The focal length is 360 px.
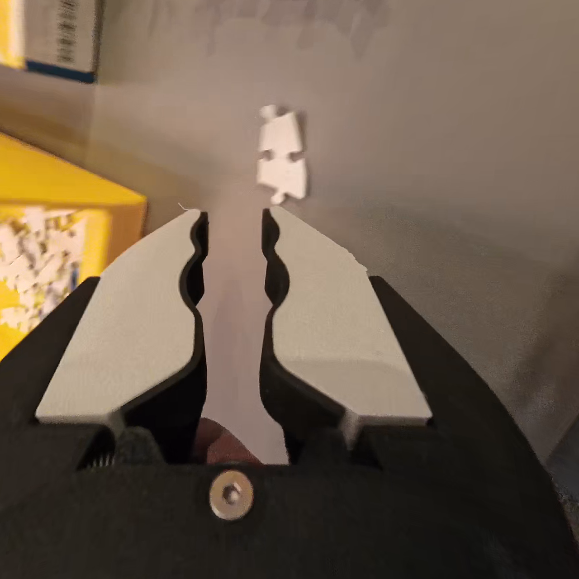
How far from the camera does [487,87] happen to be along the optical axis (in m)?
0.142

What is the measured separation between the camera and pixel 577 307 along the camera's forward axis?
161mm

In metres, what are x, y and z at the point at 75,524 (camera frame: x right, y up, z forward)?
(-0.028, -0.029, 0.047)

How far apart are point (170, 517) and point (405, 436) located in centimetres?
3.9

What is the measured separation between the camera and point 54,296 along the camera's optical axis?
252 mm

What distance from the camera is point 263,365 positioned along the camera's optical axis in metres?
0.079

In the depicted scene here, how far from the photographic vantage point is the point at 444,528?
5.4 cm

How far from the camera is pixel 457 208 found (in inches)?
6.32

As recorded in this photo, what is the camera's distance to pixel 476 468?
65 millimetres

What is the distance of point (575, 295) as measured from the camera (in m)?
0.160

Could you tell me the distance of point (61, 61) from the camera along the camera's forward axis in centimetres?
16.7

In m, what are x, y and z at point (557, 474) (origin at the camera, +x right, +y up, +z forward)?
(0.135, -0.093, 0.233)

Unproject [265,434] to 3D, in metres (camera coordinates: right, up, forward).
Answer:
(-0.019, -0.085, 0.237)
